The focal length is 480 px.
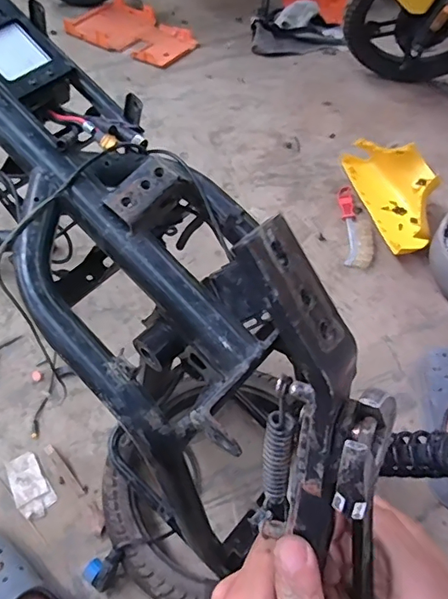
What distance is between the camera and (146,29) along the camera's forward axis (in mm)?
1548

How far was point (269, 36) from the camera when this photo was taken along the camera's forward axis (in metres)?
1.474

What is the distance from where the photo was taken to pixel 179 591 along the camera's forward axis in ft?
2.015

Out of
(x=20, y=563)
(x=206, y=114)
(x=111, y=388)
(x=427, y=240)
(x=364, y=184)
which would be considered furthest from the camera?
(x=206, y=114)

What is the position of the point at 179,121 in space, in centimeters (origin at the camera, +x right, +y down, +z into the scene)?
(-11.5, -45.8, 124.5)

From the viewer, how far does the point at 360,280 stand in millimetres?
976

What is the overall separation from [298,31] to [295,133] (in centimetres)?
47.6

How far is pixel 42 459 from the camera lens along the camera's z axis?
2.503ft

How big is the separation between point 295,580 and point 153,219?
1.087ft

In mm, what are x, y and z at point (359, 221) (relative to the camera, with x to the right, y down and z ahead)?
(297, -171, 1077)

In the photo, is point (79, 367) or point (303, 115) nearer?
point (79, 367)

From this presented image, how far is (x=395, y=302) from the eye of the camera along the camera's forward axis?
3.099ft

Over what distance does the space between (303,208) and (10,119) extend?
0.744 metres

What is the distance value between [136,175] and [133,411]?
195 mm

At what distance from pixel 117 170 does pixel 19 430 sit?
1.822 ft

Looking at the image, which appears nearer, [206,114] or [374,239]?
[374,239]

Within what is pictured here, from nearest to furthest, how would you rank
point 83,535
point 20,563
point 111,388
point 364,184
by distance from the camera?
point 111,388 → point 20,563 → point 83,535 → point 364,184

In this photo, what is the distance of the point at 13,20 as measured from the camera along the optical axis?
1.568ft

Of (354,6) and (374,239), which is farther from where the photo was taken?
(354,6)

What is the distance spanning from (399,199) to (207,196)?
2.579 feet

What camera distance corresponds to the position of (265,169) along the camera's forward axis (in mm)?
1219

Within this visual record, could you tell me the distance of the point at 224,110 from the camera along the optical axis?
1301mm

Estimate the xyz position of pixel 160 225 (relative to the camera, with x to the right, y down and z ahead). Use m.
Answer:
(-0.062, -0.072, 0.463)
